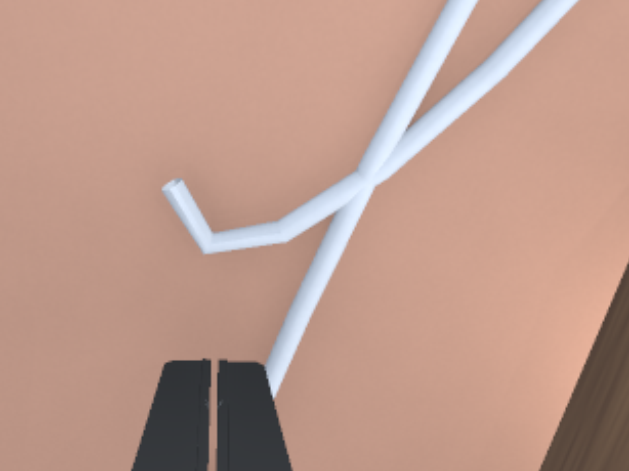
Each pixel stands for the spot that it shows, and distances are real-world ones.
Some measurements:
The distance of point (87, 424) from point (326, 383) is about 4 centimeters.
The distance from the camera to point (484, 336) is 12 centimeters.
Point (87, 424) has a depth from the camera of 12 centimeters.
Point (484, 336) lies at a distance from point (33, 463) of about 7 centimeters.
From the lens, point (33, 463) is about 13 centimeters away.
